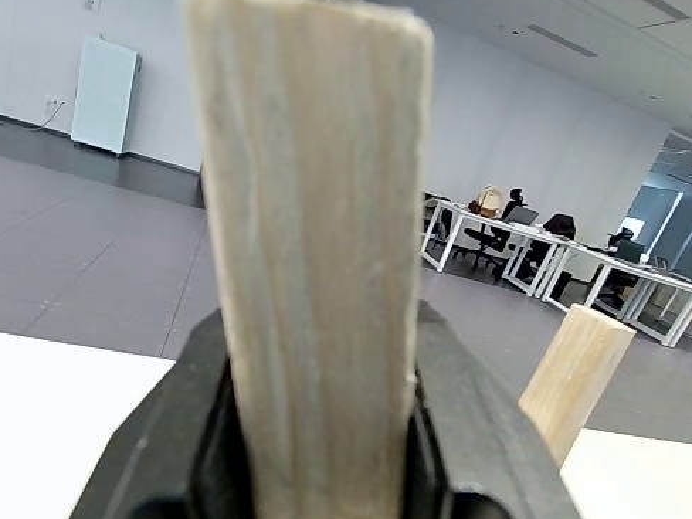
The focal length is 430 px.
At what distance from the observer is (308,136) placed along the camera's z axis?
0.174ft

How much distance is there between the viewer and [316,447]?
0.195 feet

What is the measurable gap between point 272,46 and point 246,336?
3.5 cm

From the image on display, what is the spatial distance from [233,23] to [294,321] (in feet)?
0.115

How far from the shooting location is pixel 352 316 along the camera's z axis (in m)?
0.056

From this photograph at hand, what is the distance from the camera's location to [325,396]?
0.189ft

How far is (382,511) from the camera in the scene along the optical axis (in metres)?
0.062

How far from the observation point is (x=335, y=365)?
57 mm

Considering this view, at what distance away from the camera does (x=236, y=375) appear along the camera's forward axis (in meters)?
0.058

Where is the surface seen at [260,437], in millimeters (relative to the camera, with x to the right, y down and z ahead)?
(-12, 25, 59)

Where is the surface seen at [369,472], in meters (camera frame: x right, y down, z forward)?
(0.003, 0.031, 0.060)

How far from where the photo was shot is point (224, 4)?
0.049 m

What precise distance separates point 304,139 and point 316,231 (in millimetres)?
11

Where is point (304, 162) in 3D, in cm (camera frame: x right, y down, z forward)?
(-0.5, -1.2, 5.4)

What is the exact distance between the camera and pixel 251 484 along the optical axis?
62mm

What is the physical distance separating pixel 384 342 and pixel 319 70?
3.4cm
